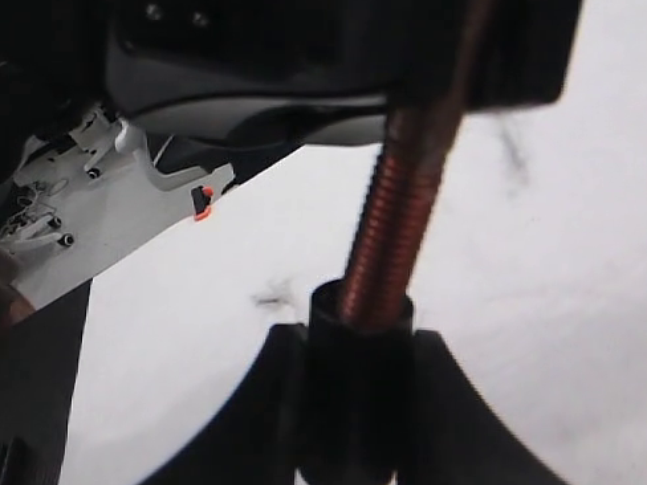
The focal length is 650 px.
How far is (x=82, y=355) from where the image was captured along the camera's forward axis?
0.57 metres

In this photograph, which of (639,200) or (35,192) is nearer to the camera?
(639,200)

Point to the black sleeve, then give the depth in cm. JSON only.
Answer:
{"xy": [352, 407], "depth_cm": 10.0}

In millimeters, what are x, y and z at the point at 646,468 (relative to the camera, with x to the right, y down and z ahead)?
(125, 88, 255)

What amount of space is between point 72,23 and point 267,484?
0.242ft

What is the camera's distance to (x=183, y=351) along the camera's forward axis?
494mm

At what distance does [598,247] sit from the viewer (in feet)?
1.16

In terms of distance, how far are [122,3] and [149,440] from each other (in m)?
0.39

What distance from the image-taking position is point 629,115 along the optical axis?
42.7 centimetres

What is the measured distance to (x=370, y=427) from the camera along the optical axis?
0.10 metres

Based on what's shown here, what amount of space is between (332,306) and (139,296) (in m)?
0.53

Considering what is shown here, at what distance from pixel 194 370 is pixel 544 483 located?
1.369 ft

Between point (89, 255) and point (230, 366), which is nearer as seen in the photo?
point (230, 366)

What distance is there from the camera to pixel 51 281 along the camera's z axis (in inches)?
105.79

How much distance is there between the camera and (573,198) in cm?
39.5

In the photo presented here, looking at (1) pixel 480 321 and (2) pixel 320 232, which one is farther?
(2) pixel 320 232

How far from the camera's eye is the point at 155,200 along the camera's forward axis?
2.78m

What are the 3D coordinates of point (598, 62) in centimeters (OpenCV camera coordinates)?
(21.7, -14.1, 49.8)
